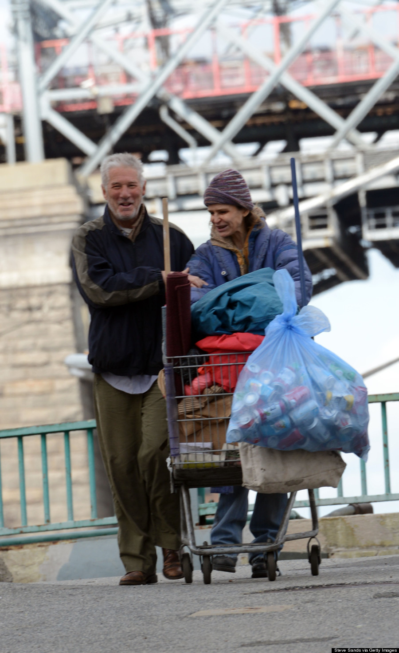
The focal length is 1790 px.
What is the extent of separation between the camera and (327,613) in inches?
226

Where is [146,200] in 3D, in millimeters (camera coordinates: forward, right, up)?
(37594, -1121, 2647)

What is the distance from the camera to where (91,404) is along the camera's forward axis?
110ft

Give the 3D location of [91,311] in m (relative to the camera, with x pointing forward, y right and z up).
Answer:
(9.29, -0.56, 0.08)

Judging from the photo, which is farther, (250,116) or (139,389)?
(250,116)

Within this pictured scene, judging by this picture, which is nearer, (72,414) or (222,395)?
(222,395)

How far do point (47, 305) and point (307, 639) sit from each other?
91.2 ft

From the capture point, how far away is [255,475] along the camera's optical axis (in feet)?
24.0

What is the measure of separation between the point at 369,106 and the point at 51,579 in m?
29.5

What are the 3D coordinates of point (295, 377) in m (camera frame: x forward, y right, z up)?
(7.15, 0.38, -0.20)

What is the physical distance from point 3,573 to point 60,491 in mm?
18236

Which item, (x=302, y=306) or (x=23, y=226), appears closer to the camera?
(x=302, y=306)

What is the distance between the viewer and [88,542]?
39.2 ft

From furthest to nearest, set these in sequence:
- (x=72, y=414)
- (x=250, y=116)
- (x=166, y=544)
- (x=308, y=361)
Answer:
(x=250, y=116), (x=72, y=414), (x=166, y=544), (x=308, y=361)

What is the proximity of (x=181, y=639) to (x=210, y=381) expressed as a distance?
2.45 m

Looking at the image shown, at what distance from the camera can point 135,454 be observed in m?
9.25

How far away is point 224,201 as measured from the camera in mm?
8539

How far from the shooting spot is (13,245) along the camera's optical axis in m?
33.2

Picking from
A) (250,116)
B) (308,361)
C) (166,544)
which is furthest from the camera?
(250,116)

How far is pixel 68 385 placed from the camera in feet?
106

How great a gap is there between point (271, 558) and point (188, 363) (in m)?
0.93

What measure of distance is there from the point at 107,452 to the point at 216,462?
1.57 m

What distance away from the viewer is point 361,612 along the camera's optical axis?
5676 millimetres
